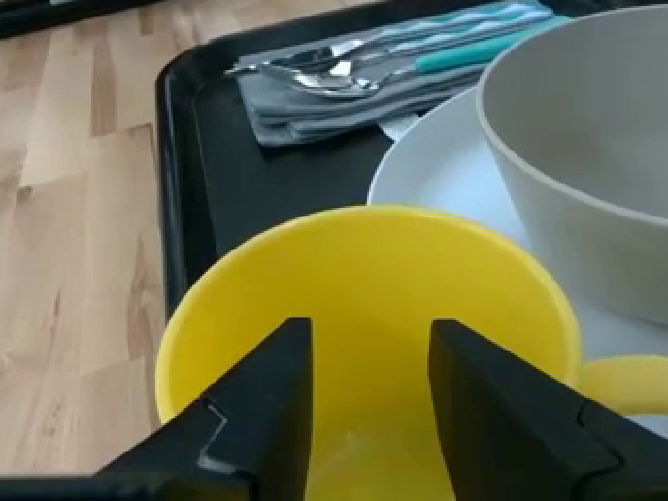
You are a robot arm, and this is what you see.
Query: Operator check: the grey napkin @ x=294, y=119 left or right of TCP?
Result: Left.
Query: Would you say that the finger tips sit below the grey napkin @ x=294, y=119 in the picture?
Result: Yes.
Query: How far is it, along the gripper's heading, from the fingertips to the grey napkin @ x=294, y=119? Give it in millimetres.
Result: Around 293 mm.
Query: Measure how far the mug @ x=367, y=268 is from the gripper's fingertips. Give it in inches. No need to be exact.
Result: Around 3 in.
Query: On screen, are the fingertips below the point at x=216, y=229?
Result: Yes.
